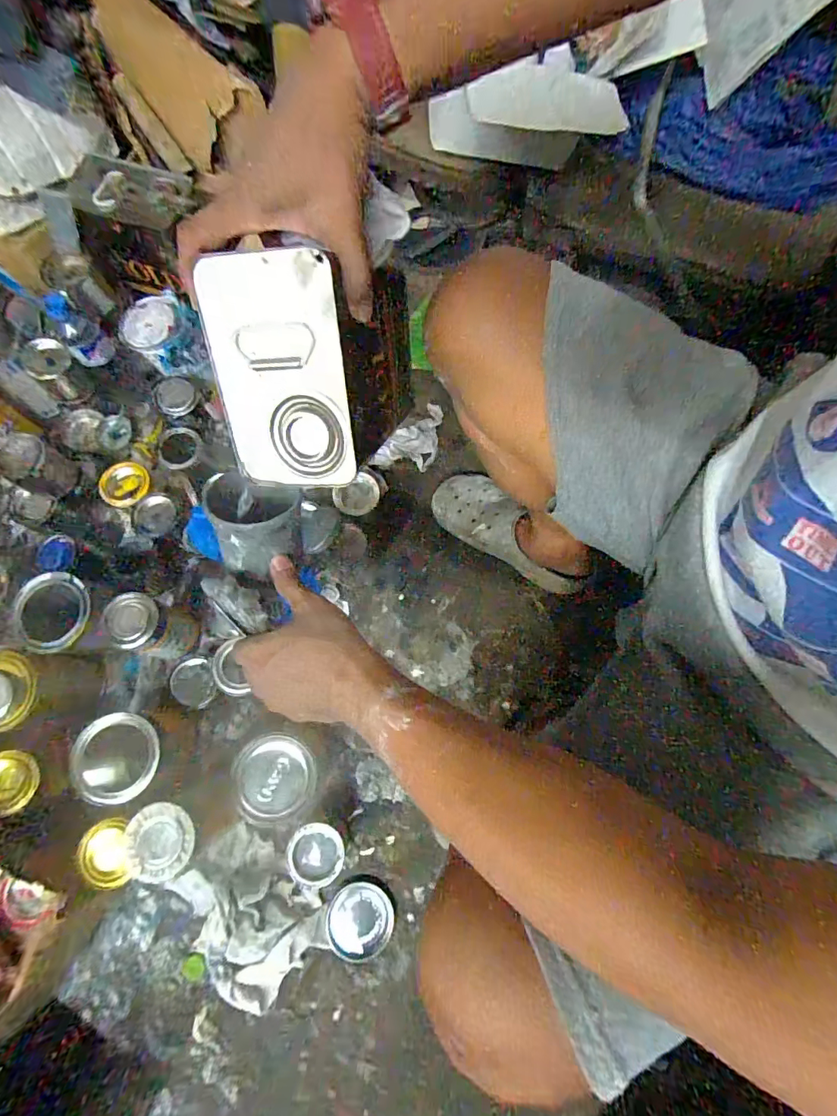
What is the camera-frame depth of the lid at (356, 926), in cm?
65.2
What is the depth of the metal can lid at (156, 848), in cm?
49.8
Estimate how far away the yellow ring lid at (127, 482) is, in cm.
74.2
